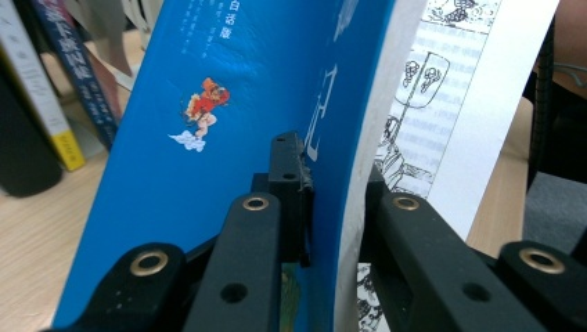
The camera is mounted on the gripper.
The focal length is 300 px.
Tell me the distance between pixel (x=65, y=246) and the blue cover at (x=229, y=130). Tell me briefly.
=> Just about 6.2 in.
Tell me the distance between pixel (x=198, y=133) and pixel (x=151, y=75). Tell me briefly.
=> Just about 1.6 in.
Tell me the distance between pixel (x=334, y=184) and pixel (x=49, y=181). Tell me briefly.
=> Just about 10.6 in.
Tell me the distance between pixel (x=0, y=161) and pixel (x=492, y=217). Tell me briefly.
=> Just about 15.3 in.
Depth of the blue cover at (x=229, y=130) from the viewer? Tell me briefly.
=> Its depth is about 6.2 in.
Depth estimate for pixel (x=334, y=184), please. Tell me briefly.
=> Approximately 3.0 in.
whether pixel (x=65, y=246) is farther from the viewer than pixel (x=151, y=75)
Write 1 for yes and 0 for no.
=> 1
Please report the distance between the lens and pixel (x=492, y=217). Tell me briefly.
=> That's 10.3 in.
